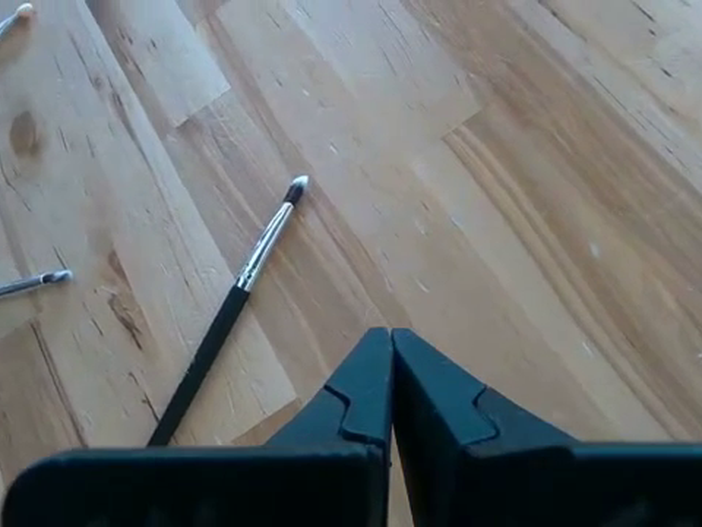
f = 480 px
The distance between the camera and the surface at column 173, row 185 comes out to 222 millimetres.
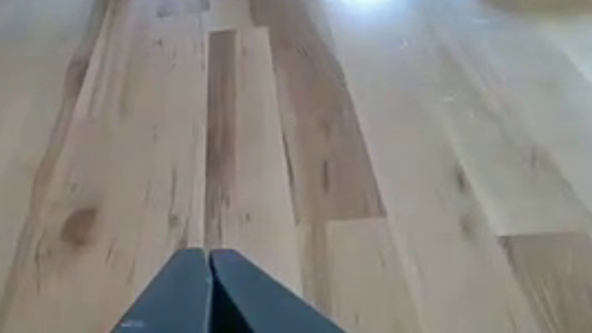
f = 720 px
The distance between the camera and the surface at column 122, row 93 comes out to 464 millimetres.
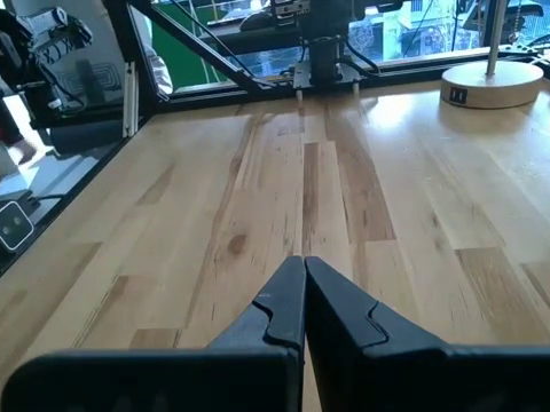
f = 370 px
The distance between the camera and the surface at column 457, row 325 comes out to 257 millimetres.
